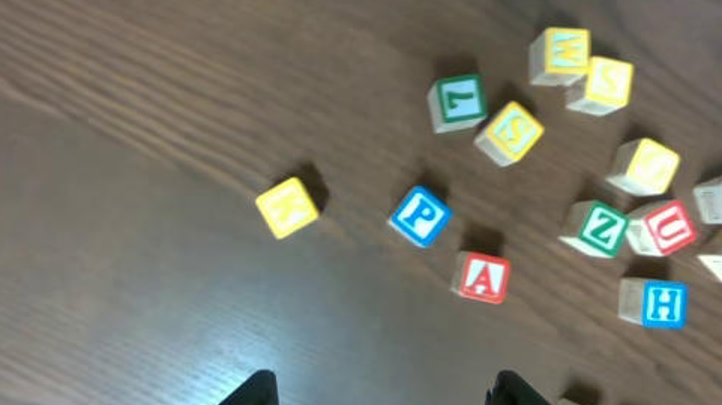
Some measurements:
After a 90-degree counterclockwise rotation of the image, is the yellow block at (655,161) positioned above or below the blue block at (422,216)?
(1) above (2) below
1
After turning the printed photo 180 degrees, which side of the yellow block at (655,161) is the blue block at (422,216) on, left or right?
(1) left (2) right
2
